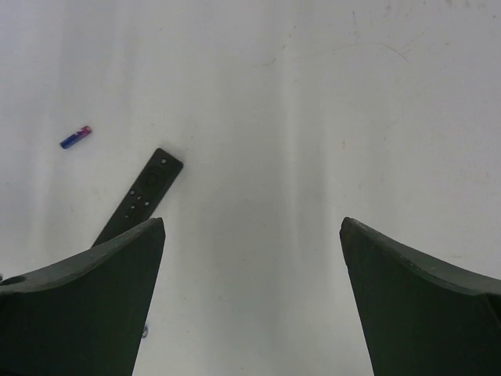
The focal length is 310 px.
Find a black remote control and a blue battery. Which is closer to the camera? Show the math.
Black remote control: pixel (162, 168), depth ≈ 34.3 cm
Blue battery: pixel (84, 132), depth ≈ 38.8 cm
Depths: 34.3 < 38.8
Closer to the camera: black remote control
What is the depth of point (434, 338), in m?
0.07
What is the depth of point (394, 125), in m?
0.30
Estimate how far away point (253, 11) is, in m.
0.37
